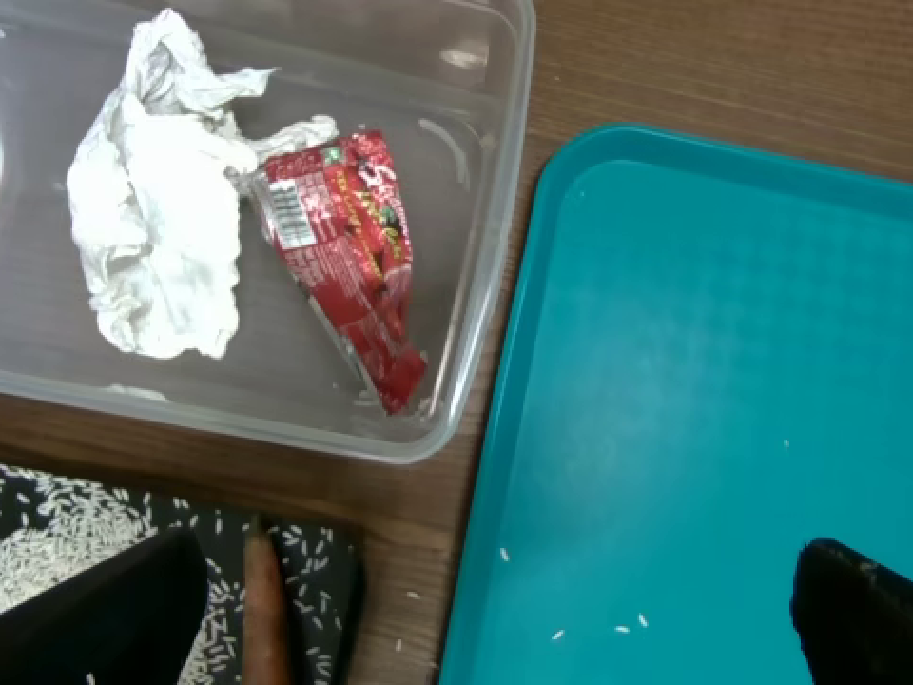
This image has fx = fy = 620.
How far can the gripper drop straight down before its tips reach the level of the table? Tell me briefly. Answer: I'd estimate 8.6 in.
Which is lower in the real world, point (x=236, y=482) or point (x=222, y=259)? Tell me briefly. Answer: Point (x=236, y=482) is lower.
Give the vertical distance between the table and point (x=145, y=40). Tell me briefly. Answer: Its height is 1.8 in.
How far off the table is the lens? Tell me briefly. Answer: The camera is at 12.4 in.
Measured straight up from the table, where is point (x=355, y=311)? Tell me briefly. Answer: It's 1.2 in up.
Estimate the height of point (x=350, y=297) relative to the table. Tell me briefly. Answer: It's 1.0 in up.
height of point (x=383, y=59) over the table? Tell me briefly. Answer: It's 0.7 in up.
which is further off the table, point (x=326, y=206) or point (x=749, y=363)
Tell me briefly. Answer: Point (x=326, y=206) is higher.
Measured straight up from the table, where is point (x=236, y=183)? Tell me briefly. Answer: It's 1.2 in up.
